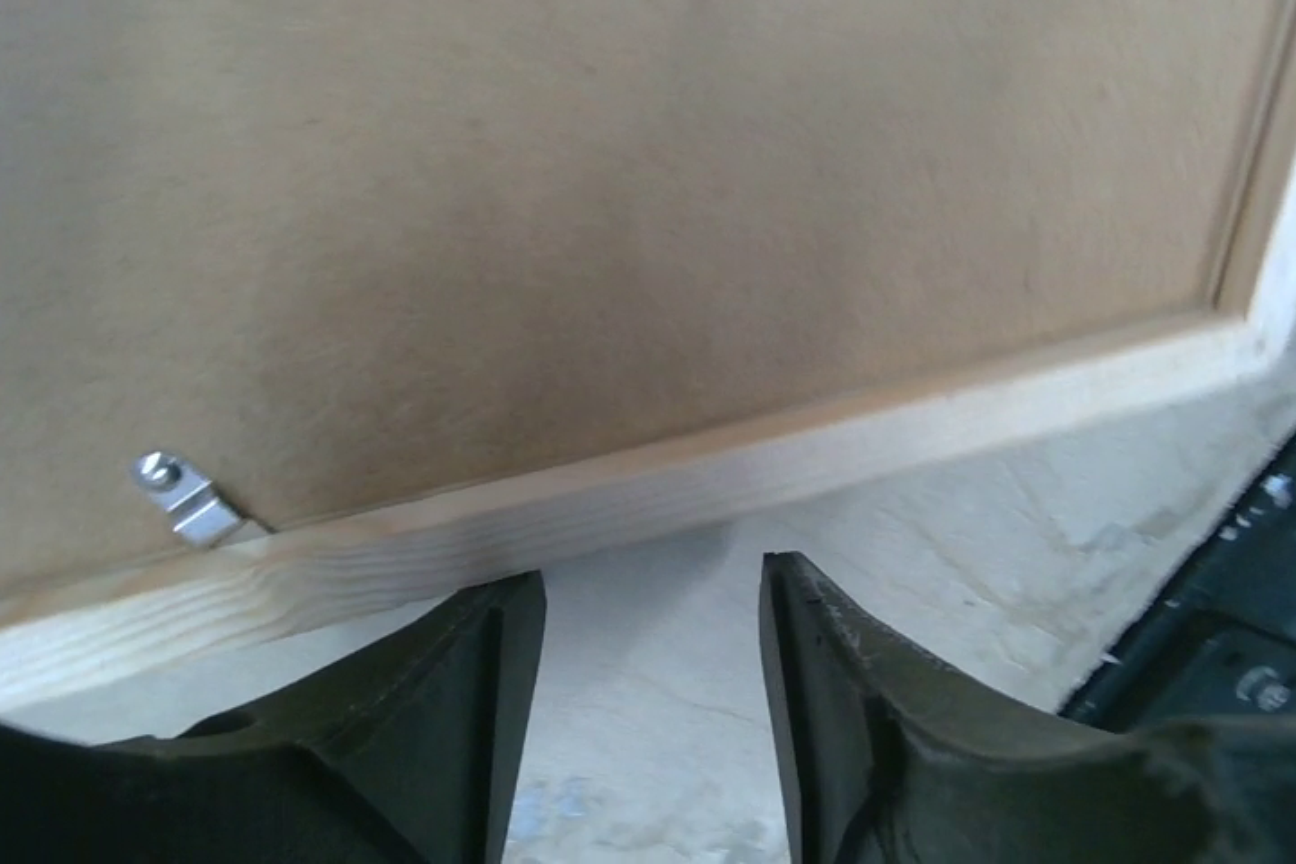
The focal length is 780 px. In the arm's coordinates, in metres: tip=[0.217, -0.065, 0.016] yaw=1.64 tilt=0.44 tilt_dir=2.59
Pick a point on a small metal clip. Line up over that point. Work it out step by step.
Small metal clip: pixel (180, 490)
Spot straight below the gripper: (644, 546)
Gap right in the image ~ -0.075 m
Gap up in the image ~ 0.027 m
Image right, in the arm's axes = (cos(yaw), sin(yaw)) = (cos(1.64), sin(1.64)) = (-0.069, 0.998)
Image up, in the arm's axes = (-sin(yaw), cos(yaw)) = (-0.998, -0.069)
Move = gap right * image right + gap up * image up = -0.075 * (-0.069, 0.998) + 0.027 * (-0.998, -0.069) = (-0.022, -0.077) m
Target = tip + move = (0.217, -0.065) + (-0.022, -0.077) = (0.195, -0.142) m
Length of the move = sqrt((-0.022)**2 + (-0.077)**2) = 0.080 m
Lined up before moving (within 0.02 m)? 0.080 >= 0.02, so no
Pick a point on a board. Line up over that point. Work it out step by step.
Board: pixel (668, 265)
Spot straight below the gripper: (644, 546)
Gap right in the image ~ 0.005 m
Gap up in the image ~ 0.057 m
Image right, in the arm's axes = (cos(yaw), sin(yaw)) = (cos(1.64), sin(1.64)) = (-0.069, 0.998)
Image up, in the arm's axes = (-sin(yaw), cos(yaw)) = (-0.998, -0.069)
Move = gap right * image right + gap up * image up = 0.005 * (-0.069, 0.998) + 0.057 * (-0.998, -0.069) = (-0.057, 0.001) m
Target = tip + move = (0.217, -0.065) + (-0.057, 0.001) = (0.160, -0.064) m
Length of the move = sqrt((-0.057)**2 + 0.001**2) = 0.057 m
Lined up before moving (within 0.02 m)? 0.057 >= 0.02, so no
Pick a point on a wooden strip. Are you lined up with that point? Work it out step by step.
Wooden strip: pixel (22, 648)
Spot straight below the gripper: (644, 546)
Gap right in the image ~ -0.102 m
Gap up in the image ~ 0.006 m (measured parallel to the ground, though from here the point appears below the landing spot)
Image right, in the arm's axes = (cos(yaw), sin(yaw)) = (cos(1.64), sin(1.64)) = (-0.069, 0.998)
Image up, in the arm's axes = (-sin(yaw), cos(yaw)) = (-0.998, -0.069)
Move = gap right * image right + gap up * image up = -0.102 * (-0.069, 0.998) + 0.006 * (-0.998, -0.069) = (0.001, -0.102) m
Target = tip + move = (0.217, -0.065) + (0.001, -0.102) = (0.218, -0.167) m
Length of the move = sqrt(0.001**2 + (-0.102)**2) = 0.102 m
Lined up (within 0.02 m)? 0.102 >= 0.02, so no
